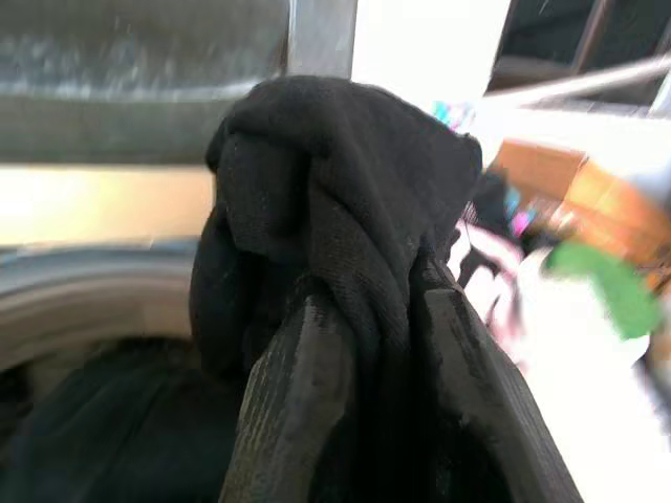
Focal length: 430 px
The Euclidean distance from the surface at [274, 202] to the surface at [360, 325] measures 36 millimetres.
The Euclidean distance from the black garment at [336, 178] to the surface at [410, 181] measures 21 millimetres.
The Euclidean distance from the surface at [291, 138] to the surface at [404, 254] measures 32 millimetres.
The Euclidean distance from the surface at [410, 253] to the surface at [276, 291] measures 39 millimetres.
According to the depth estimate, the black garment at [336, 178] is 76 millimetres from the camera.
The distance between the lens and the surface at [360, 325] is 66 millimetres.
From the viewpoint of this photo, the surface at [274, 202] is 90 millimetres away.
